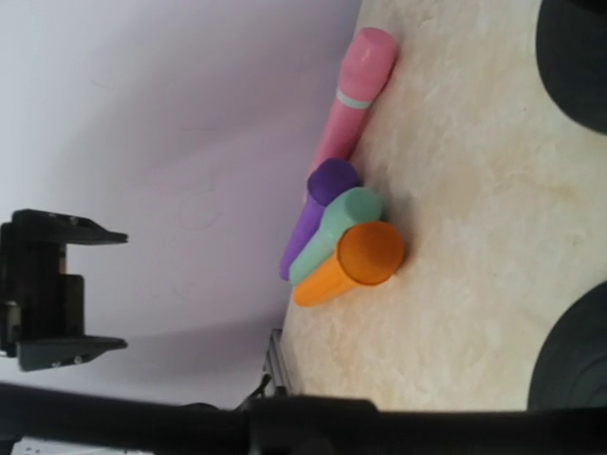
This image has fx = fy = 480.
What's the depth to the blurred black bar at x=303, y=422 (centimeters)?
Approximately 10.1 centimeters.

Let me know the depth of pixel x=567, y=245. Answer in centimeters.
20.4 centimeters.

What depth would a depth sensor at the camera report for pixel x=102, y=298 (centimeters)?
Maybe 68.4 centimeters.

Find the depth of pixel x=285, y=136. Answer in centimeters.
Approximately 63.9 centimeters.

